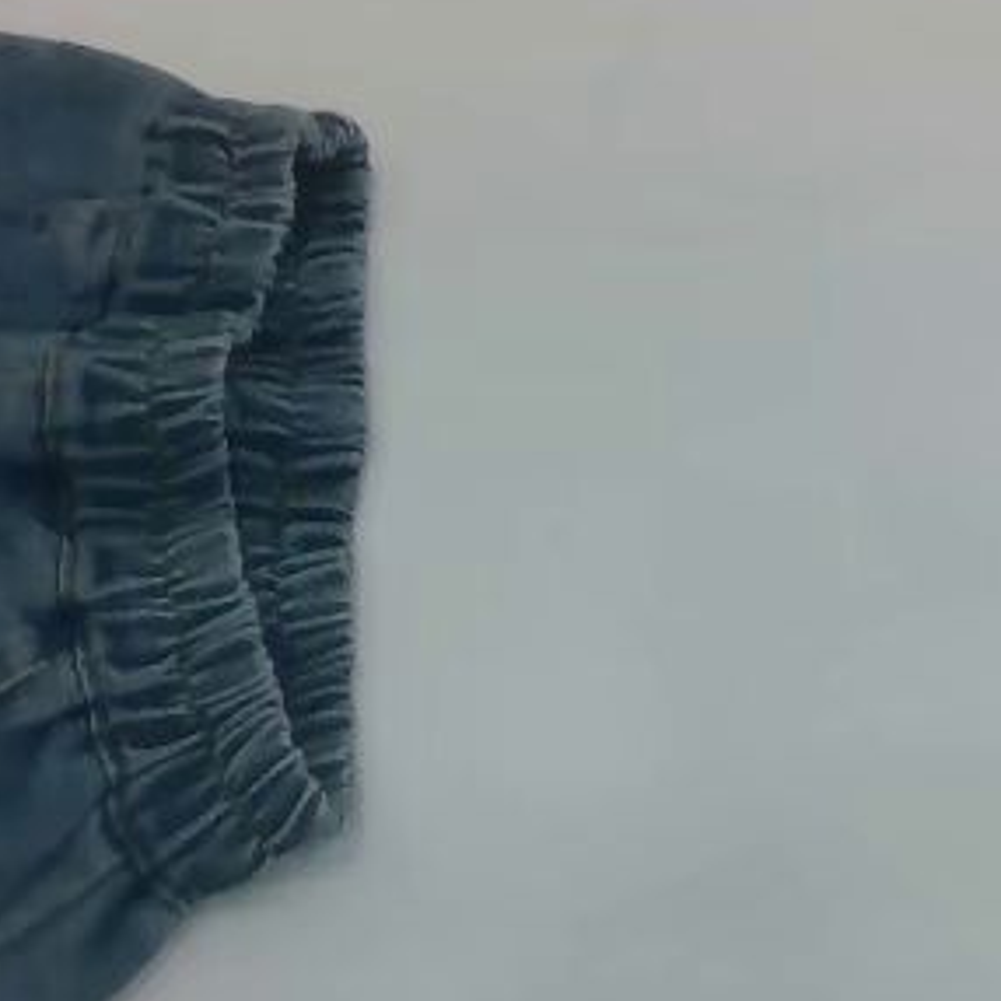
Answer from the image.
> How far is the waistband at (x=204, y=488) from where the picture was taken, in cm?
51.1 cm
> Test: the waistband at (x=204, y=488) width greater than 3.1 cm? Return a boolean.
true
